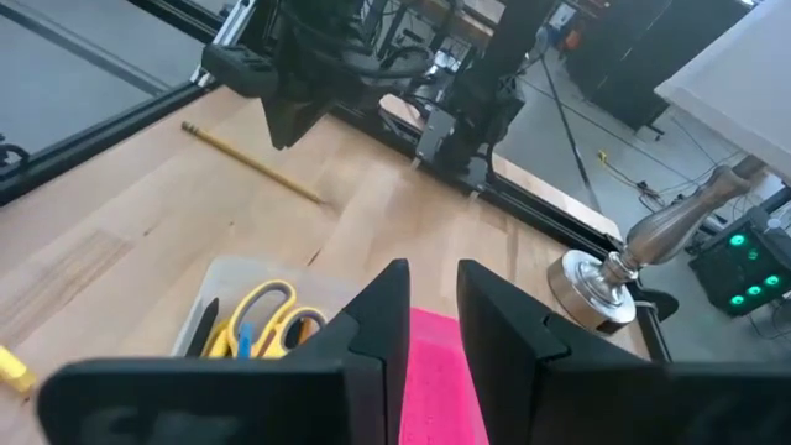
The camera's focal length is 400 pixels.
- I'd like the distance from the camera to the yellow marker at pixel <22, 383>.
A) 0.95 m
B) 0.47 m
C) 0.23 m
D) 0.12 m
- C)
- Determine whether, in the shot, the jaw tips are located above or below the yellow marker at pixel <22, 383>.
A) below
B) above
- B)
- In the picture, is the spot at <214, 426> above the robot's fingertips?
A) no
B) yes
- A)
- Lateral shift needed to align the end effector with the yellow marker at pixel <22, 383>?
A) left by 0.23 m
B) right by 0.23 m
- A)
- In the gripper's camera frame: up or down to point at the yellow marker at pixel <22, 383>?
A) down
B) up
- A)
